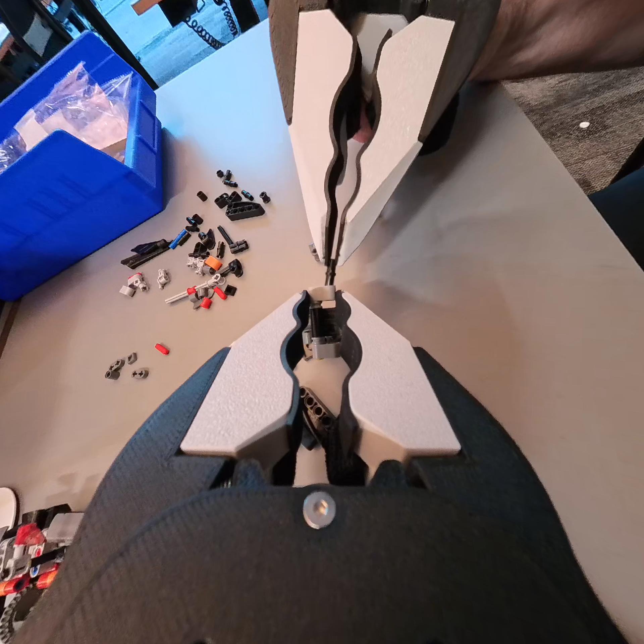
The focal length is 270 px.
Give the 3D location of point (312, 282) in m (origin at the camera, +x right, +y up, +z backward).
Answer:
(-0.007, 0.030, -0.205)

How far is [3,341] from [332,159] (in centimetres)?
47.0

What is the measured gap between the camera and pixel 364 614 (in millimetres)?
38

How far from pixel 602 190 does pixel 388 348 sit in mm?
368

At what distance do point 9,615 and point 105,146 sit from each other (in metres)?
0.452

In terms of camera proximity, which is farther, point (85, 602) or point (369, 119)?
point (369, 119)

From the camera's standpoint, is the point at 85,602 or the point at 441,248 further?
the point at 441,248

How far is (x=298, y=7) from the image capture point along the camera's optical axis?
4.41 inches

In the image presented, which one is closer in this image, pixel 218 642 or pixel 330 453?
pixel 218 642

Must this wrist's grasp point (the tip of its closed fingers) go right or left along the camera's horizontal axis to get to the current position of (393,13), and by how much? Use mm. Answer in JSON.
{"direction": "right", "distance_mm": 31}

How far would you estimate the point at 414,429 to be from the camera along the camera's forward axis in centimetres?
6.7

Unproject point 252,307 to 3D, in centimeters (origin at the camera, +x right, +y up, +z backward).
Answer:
(-5.6, 1.1, -21.7)

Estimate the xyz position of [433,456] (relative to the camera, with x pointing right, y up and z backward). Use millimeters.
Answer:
(26, -31, -62)

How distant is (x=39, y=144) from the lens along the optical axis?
220 mm

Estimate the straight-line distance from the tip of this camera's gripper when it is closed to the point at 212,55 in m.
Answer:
0.505

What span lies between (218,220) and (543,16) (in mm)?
274

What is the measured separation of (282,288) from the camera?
21.3 centimetres

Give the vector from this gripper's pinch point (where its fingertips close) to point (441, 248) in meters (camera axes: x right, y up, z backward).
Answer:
(0.079, 0.033, -0.026)

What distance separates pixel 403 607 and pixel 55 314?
431 millimetres

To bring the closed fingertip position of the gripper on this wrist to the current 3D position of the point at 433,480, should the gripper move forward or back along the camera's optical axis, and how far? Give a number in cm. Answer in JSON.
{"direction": "back", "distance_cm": 9.5}

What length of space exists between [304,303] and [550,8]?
0.763ft

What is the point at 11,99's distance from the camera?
34.1 centimetres

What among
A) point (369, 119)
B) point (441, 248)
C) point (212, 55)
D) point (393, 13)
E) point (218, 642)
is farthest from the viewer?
point (212, 55)

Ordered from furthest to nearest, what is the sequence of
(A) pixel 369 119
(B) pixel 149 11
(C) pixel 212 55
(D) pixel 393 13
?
(B) pixel 149 11
(C) pixel 212 55
(A) pixel 369 119
(D) pixel 393 13

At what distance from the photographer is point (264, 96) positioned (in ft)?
1.060

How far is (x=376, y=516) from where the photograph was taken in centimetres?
4.8

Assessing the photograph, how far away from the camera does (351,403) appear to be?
0.074 m
